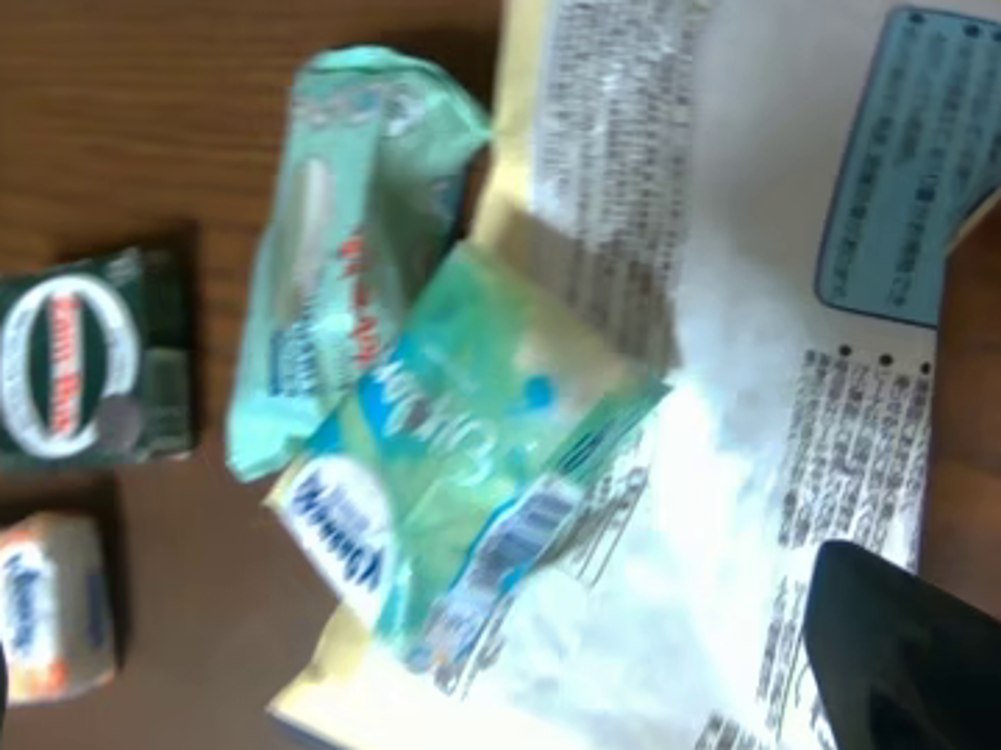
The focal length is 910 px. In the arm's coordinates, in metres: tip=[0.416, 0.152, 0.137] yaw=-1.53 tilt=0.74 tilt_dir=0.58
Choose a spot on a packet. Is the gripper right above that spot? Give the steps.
Packet: pixel (432, 490)
Spot straight below the gripper: (585, 569)
Gap right in the image: about -0.021 m
Gap up in the image: about 0.016 m
Image right, in the arm's axes = (cos(yaw), sin(yaw)) = (cos(-1.53), sin(-1.53)) = (0.041, -0.999)
Image up, in the arm's axes = (-sin(yaw), cos(yaw)) = (0.999, 0.041)
Move = gap right * image right + gap up * image up = -0.021 * (0.041, -0.999) + 0.016 * (0.999, 0.041) = (0.015, 0.022) m
Target = tip + move = (0.416, 0.152) + (0.015, 0.022) = (0.431, 0.174) m
Distance to move = sqrt(0.015^2 + 0.022^2) = 0.027 m
Lined up (within 0.02 m)? 0.027 >= 0.02, so no
